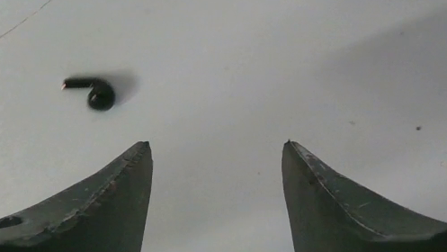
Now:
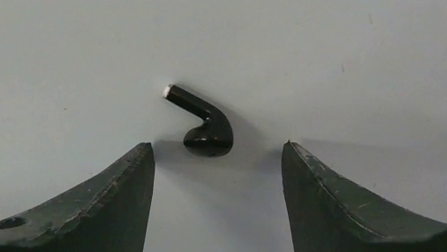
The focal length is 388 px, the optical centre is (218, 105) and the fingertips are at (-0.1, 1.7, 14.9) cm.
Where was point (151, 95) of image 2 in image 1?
[57, 94]
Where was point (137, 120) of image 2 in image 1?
[55, 115]
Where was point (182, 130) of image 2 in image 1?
[86, 103]
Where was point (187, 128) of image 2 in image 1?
[85, 99]
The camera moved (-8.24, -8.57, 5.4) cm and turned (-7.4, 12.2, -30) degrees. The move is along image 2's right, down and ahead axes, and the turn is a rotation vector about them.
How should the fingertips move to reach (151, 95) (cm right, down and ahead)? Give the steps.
Match in image 1: (57, 94)
Lens distortion: small
Corrected for the turn = (57, 94) rotated by (7.4, -12.2, 30) degrees = (-7, -73)
Shift in y = -73 - 95 = -168 px
Pixels from centre = -73 - 105 = -178 px
Depth = (focal length * move down - pixels from centre * move ahead) / shift = (388 * (-8.57) - (-178) * 5.4) / (-168) = (-3325.16 - (-961.2)) / (-168) = -2363.96 / (-168) = 14.1 cm
Right of the camera = (x - centre x) * depth / focal length = (151 - 218) * 14.1 / 388 = -2.4 cm
Down from the camera = (y - centre y) * depth / focal length = (95 - 105) * 14.1 / 388 = -0.4 cm
From the fingertips = (right, down, depth) - fingertips = (-2.4, -0.4, 14.1) - (-0.1, 1.7, 14.9) = (-2.3, -2.1, -0.8) cm
Would the fingertips close on that exact spot? no
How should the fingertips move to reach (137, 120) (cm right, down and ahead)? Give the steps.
Match in image 1: (55, 115)
Lens distortion: small
Corrected for the turn = (55, 115) rotated by (7.4, -12.2, 30) degrees = (-20, -53)
Shift in y = -53 - 120 = -173 px
Pixels from centre = -53 - 105 = -158 px
Depth = (focal length * move down - pixels from centre * move ahead) / shift = (388 * (-8.57) - (-158) * 5.4) / (-173) = (-3325.16 - (-853.2)) / (-173) = -2471.96 / (-173) = 14.3 cm
Right of the camera = (x - centre x) * depth / focal length = (137 - 218) * 14.3 / 388 = -3.0 cm
Down from the camera = (y - centre y) * depth / focal length = (120 - 105) * 14.3 / 388 = 0.6 cm
From the fingertips = (right, down, depth) - fingertips = (-3.0, 0.6, 14.3) - (-0.1, 1.7, 14.9) = (-2.9, -1.1, -0.6) cm
Would the fingertips close on that exact spot? maybe
